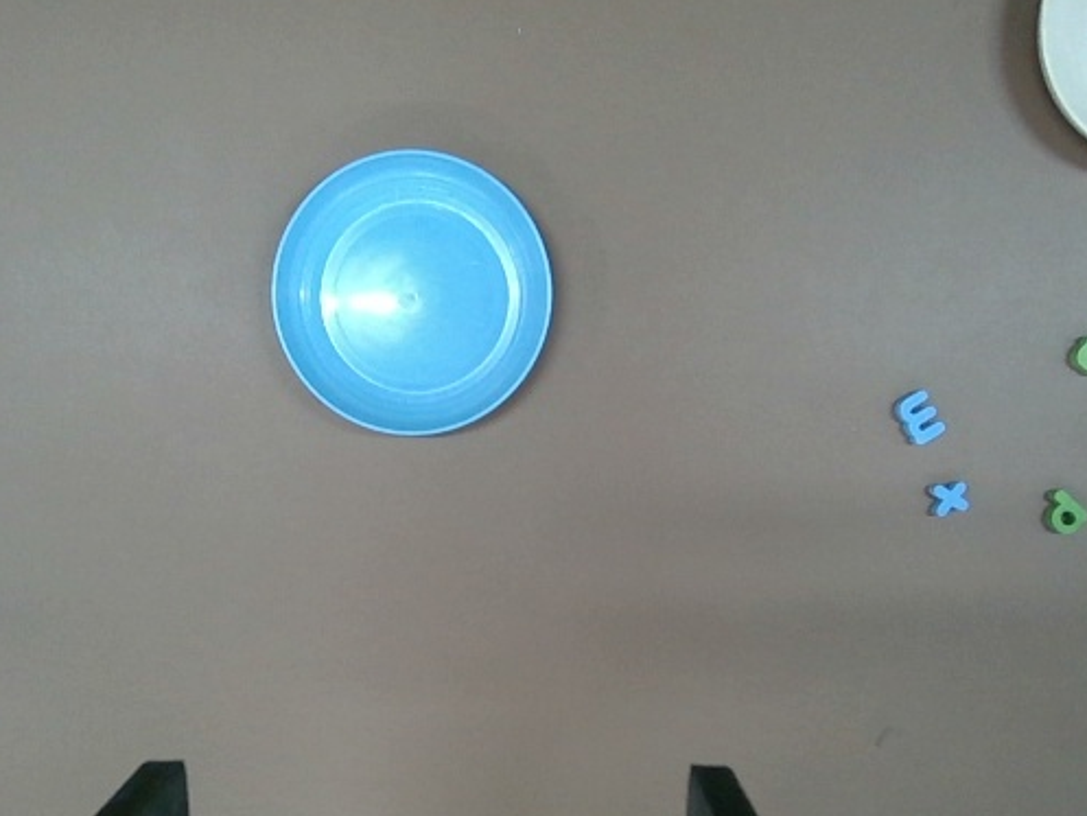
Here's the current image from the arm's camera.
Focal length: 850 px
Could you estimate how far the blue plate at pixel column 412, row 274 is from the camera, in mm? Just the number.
617
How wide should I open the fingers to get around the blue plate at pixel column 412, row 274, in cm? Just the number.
19.9
